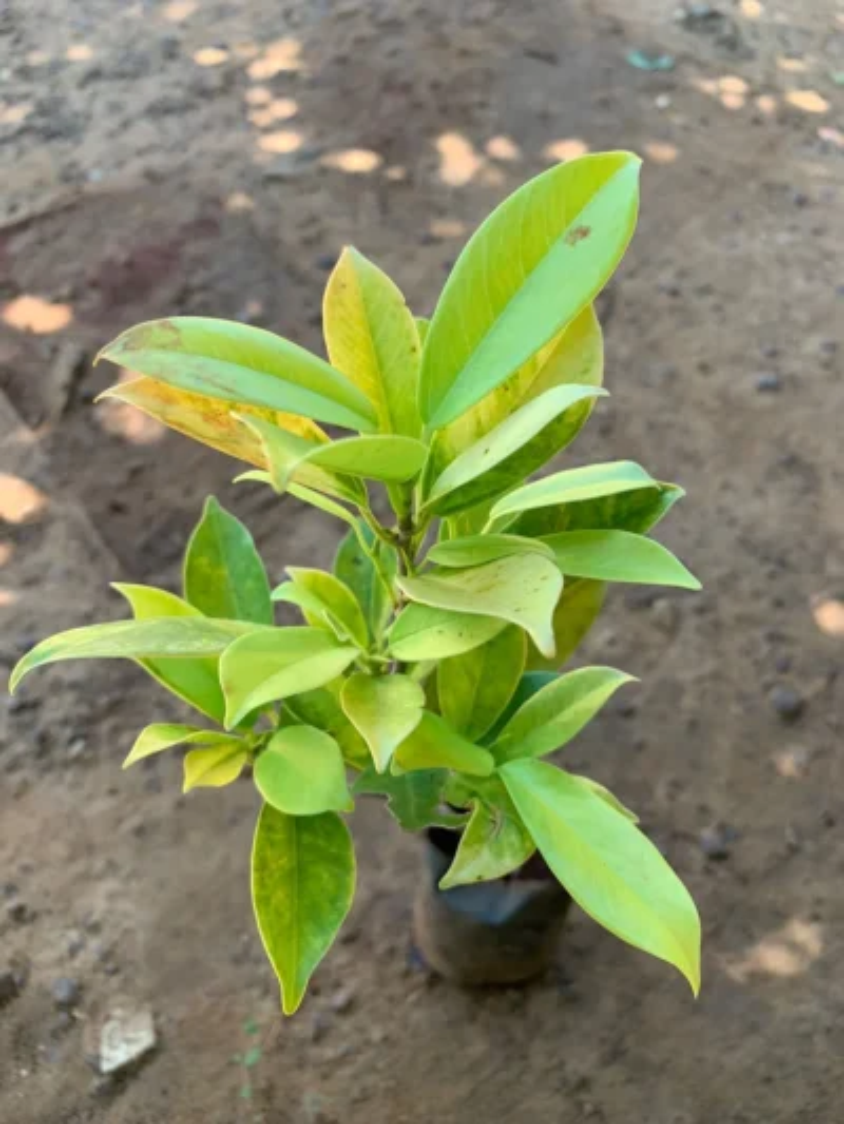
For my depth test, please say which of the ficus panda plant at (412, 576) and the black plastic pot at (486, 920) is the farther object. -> black plastic pot
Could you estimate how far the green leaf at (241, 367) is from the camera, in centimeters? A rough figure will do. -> 66
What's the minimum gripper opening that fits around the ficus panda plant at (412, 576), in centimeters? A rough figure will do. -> 27
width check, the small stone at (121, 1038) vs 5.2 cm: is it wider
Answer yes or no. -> No.
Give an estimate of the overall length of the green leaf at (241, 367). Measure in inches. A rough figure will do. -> 4
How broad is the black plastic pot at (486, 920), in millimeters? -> 80
